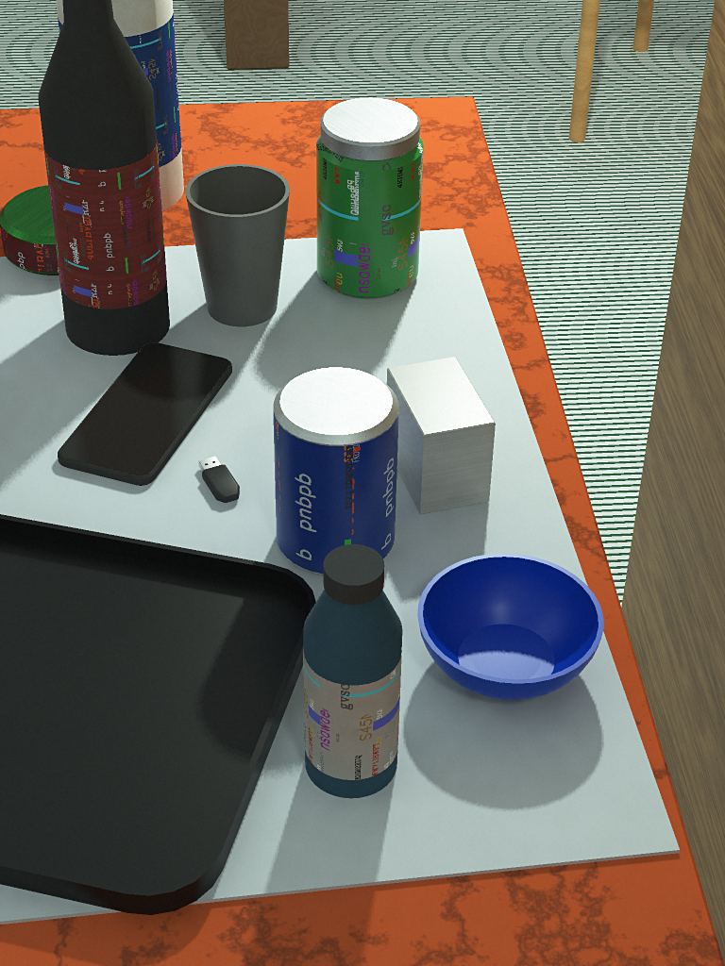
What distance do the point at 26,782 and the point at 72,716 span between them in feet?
0.17

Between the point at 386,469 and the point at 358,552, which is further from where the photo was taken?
the point at 386,469

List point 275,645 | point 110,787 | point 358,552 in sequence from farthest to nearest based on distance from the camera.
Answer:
point 275,645 > point 110,787 > point 358,552

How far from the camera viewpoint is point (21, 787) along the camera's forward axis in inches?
35.65

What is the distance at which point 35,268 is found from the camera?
1288mm

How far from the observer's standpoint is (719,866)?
5.299 feet

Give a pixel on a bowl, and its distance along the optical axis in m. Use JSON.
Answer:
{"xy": [510, 624], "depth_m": 1.004}

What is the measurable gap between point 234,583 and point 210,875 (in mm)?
222

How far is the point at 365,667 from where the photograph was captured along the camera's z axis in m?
0.84

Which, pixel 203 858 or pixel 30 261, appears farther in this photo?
pixel 30 261

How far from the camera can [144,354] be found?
1203 millimetres

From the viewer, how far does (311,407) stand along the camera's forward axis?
0.99 m

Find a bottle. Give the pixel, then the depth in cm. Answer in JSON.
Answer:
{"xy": [352, 677], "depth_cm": 84.7}

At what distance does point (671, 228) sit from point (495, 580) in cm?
176.3

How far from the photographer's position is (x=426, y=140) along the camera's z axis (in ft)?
4.83

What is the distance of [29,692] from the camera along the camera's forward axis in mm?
958

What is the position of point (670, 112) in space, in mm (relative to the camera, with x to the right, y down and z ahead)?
(537, -646, 2957)

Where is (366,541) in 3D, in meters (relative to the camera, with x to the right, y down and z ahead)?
(0.003, 0.035, 1.024)

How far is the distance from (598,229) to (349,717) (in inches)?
74.74
